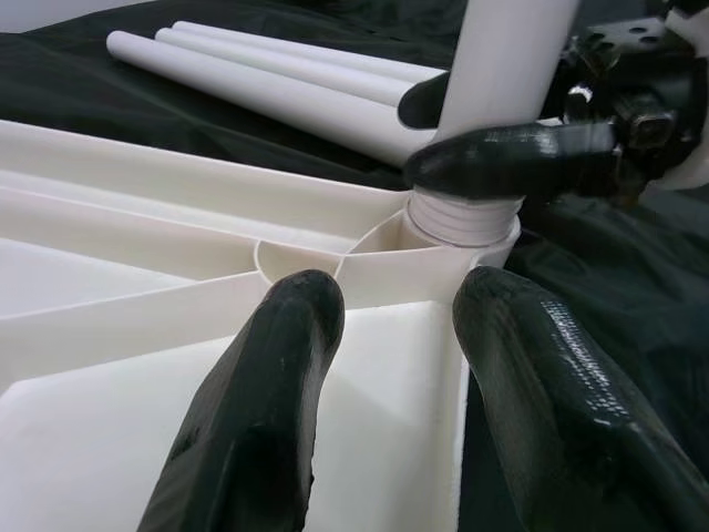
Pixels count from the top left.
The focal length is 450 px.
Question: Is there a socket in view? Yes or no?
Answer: Yes.

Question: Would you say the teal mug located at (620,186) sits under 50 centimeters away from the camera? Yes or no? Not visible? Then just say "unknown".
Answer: unknown

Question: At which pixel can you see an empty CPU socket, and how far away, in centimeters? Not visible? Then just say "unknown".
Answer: unknown

